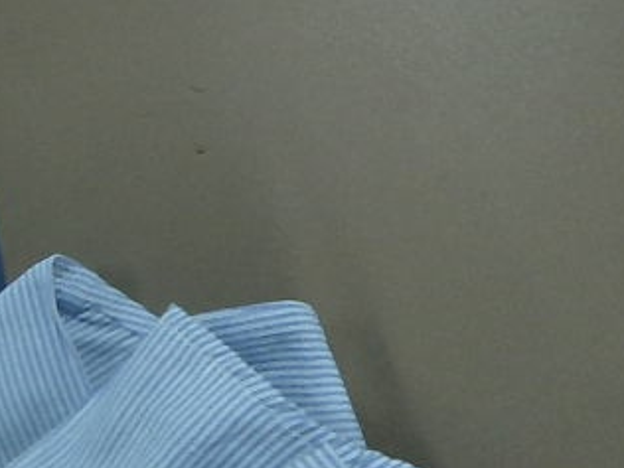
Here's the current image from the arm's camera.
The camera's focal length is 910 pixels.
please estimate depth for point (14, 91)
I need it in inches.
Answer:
Approximately 11.6in.
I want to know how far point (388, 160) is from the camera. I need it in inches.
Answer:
Somewhere near 11.4in.
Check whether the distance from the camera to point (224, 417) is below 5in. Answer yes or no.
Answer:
no
